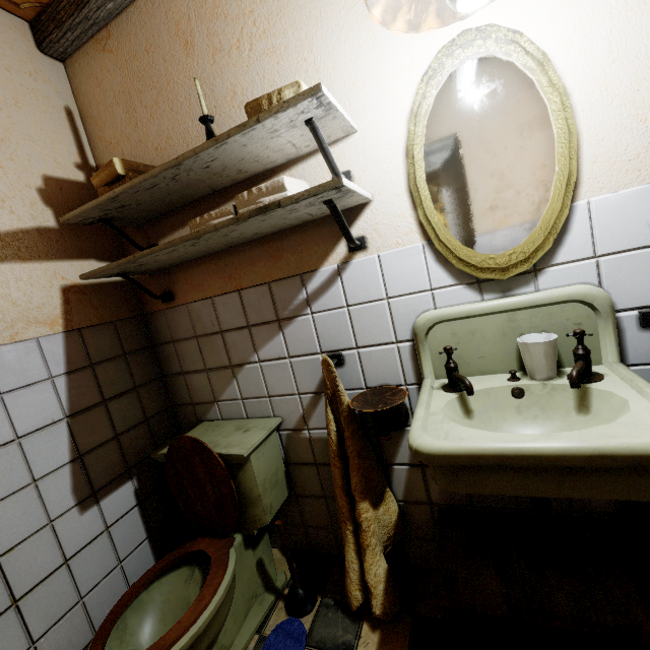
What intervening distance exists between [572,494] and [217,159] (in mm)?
1428

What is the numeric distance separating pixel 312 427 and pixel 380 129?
130 cm

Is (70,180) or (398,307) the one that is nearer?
(398,307)

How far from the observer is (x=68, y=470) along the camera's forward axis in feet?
4.61

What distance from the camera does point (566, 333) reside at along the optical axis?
1.08 m

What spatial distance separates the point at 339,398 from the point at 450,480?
0.58 meters

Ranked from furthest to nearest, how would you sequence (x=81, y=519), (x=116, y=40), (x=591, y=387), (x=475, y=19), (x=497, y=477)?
(x=116, y=40) → (x=81, y=519) → (x=475, y=19) → (x=591, y=387) → (x=497, y=477)

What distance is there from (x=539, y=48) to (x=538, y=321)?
0.82 m

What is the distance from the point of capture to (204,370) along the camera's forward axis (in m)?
1.77

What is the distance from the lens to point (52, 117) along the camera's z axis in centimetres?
158

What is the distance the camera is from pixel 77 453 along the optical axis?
4.75 feet

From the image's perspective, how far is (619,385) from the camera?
36.1 inches

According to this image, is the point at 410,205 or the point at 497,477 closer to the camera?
the point at 497,477

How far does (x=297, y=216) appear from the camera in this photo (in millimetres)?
1216

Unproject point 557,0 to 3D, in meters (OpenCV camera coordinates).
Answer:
(0.67, -0.94, 0.94)

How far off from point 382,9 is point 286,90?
34 cm

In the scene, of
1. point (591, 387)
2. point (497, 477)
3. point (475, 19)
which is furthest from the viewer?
point (475, 19)

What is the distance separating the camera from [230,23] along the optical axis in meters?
1.31

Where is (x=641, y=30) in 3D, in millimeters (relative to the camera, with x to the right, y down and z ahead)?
(868, -807, 892)

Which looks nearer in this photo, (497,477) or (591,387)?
(497,477)

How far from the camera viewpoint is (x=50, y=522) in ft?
4.33

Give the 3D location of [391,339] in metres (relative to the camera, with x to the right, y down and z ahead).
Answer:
(0.27, 0.06, 1.34)

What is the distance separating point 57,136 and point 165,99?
592mm
